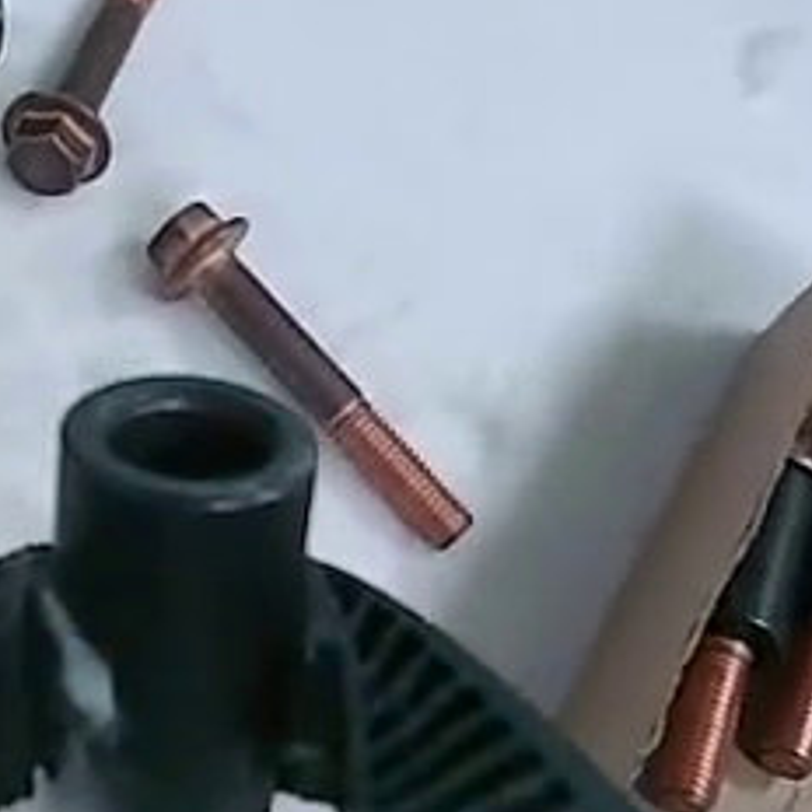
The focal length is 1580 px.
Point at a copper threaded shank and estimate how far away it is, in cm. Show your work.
Location: (684, 775)
Edges: (669, 810), (739, 642)
Apparent size = √((739 − 669)² + (810 − 642)²) = 182 px
Real size ≈ 3.0 cm
Depth = focal length × real size / apparent size = 1580 × 3.0 / 182 = 26.0 cm
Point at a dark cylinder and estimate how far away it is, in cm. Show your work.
Location: (173, 600)
Edges: (33, 611), (299, 653)
Apparent size = √((299 − 33)² + (653 − 611)²) = 269 px
Real size ≈ 2.1 cm
Depth = focal length × real size / apparent size = 1580 × 2.1 / 269 = 12.3 cm
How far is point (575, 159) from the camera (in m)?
0.327
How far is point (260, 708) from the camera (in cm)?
12.3
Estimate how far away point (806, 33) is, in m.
0.370
